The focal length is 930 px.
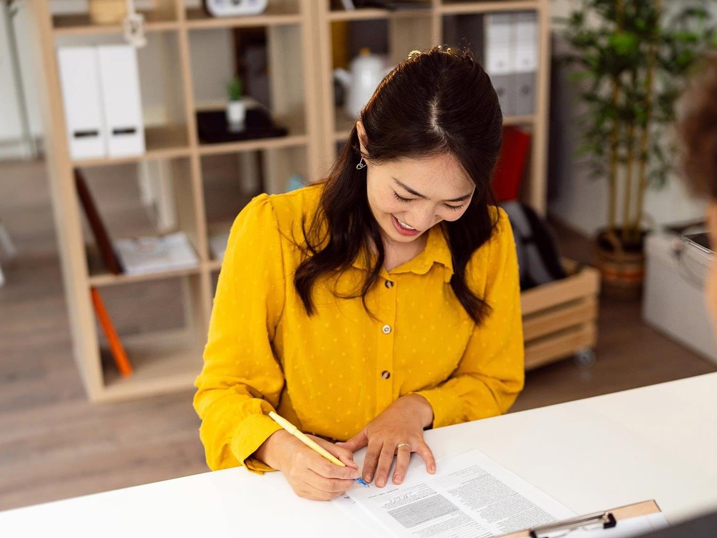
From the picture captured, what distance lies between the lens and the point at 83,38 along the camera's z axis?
21.0 feet

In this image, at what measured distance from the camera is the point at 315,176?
10.2 feet

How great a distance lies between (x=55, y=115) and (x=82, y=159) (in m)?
0.16

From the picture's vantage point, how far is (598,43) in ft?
11.5

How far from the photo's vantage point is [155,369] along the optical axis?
3.26 meters

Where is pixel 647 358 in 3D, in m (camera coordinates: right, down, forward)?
(1.02, 0.32, 3.28)

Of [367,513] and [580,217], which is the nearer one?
[367,513]

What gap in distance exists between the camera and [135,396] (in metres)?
3.15

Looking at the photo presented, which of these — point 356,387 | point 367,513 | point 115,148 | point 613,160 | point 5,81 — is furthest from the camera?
point 5,81

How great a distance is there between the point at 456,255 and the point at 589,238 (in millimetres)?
3161

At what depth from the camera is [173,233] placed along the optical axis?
3289mm

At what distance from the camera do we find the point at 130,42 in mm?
2867

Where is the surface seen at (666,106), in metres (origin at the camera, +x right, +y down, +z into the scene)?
(1.14, -0.60, 3.44)

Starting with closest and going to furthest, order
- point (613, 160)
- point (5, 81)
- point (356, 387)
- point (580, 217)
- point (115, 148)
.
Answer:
point (356, 387)
point (115, 148)
point (613, 160)
point (580, 217)
point (5, 81)

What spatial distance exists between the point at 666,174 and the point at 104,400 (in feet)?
7.68

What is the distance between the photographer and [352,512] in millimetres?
1199

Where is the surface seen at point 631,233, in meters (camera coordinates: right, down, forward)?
(1.14, -0.15, 3.86)

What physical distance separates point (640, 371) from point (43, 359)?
2.18 m

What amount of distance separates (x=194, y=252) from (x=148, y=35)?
127 inches

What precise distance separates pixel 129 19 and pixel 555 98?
2.56m

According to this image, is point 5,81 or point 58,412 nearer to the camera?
point 58,412

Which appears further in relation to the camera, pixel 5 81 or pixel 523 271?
pixel 5 81

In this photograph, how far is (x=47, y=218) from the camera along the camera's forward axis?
17.2 feet
